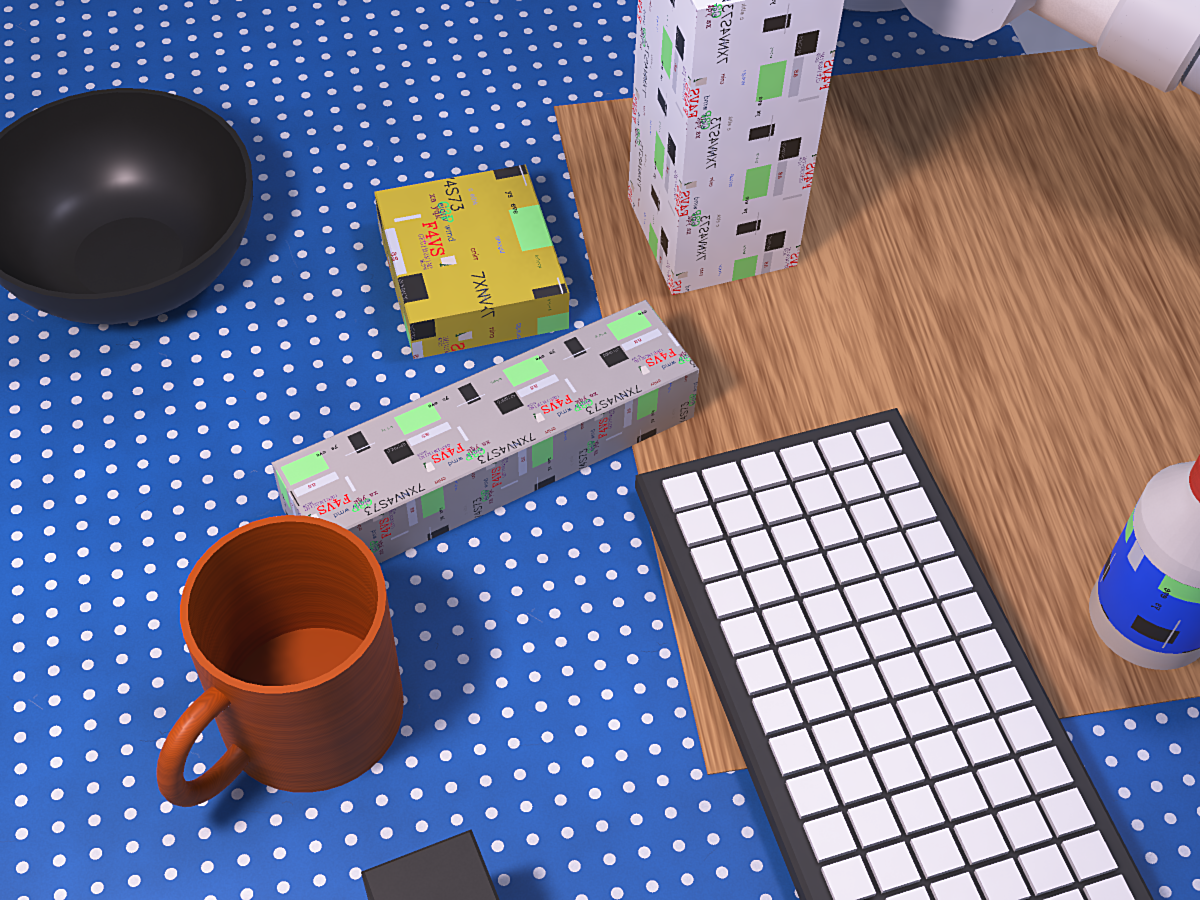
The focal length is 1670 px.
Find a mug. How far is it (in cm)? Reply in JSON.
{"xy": [283, 634], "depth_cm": 72.3}
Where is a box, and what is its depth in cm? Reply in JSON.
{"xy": [472, 261], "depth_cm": 81.4}
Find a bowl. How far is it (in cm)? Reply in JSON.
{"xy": [119, 204], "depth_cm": 86.2}
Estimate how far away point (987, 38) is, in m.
0.956
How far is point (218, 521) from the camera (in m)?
0.760
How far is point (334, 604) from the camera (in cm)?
70.6
